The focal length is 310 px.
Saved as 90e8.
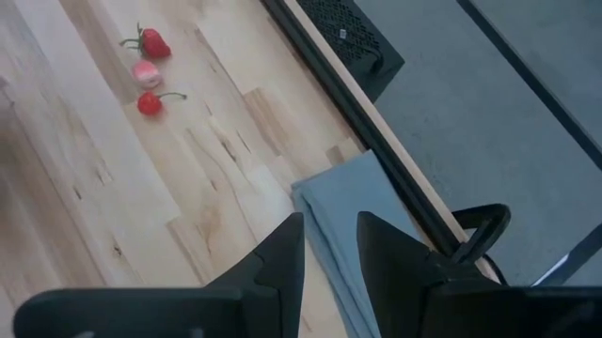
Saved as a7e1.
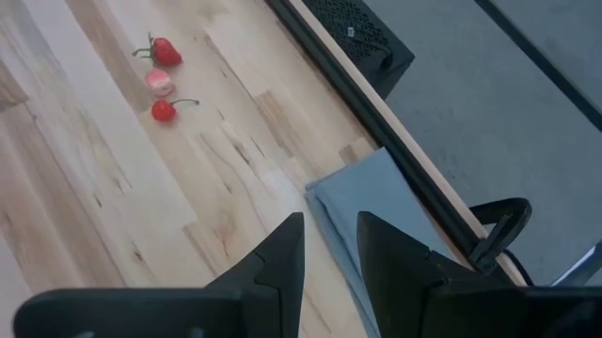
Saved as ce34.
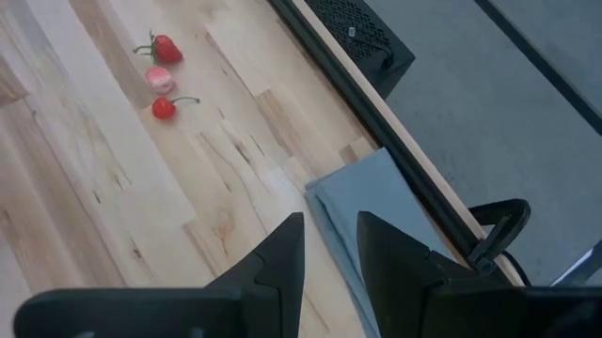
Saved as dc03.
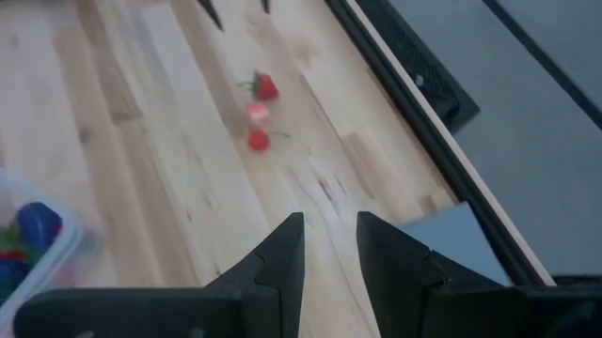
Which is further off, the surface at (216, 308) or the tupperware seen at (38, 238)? The tupperware seen at (38, 238)
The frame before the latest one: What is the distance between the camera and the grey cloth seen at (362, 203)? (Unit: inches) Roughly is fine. 13 in
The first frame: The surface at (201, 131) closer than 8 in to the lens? No
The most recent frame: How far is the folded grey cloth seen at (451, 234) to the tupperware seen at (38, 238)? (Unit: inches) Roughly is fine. 18 in
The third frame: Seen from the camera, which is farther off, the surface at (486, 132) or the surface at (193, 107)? The surface at (486, 132)
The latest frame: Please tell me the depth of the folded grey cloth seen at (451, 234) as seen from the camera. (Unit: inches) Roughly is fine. 14 in
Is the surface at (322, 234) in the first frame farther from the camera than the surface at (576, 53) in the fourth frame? No
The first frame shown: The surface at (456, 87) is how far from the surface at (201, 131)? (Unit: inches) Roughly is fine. 57 in
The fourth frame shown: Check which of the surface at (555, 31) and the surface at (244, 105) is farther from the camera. The surface at (555, 31)
